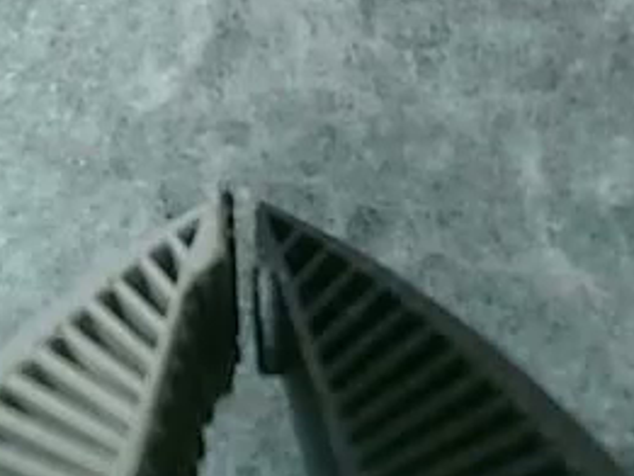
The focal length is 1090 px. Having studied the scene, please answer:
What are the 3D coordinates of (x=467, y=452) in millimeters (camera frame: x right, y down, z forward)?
(13, 18, 94)

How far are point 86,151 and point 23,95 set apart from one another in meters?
0.012

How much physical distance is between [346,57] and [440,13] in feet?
0.049

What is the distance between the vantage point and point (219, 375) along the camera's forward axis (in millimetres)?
124

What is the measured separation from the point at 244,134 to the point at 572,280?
48 millimetres

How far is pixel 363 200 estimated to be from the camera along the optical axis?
0.147 m

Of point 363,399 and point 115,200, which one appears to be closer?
point 363,399

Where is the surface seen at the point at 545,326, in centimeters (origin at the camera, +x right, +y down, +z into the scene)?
(3.0, 1.2, 14.5)

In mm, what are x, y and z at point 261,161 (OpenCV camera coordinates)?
(-8, -10, 147)

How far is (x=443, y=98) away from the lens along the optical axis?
0.149 metres

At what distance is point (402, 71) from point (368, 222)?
2.2cm

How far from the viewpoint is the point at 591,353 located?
14.5 cm

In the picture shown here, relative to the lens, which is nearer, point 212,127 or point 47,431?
point 47,431

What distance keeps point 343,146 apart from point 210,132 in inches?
0.72

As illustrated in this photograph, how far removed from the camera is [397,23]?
0.495 ft

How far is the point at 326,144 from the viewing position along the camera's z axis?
0.485ft

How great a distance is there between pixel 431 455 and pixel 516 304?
0.055m

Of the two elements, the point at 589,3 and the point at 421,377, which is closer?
the point at 421,377

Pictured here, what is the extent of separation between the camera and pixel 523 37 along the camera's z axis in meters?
0.151

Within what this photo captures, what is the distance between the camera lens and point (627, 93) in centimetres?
15.0

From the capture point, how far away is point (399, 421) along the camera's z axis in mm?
98
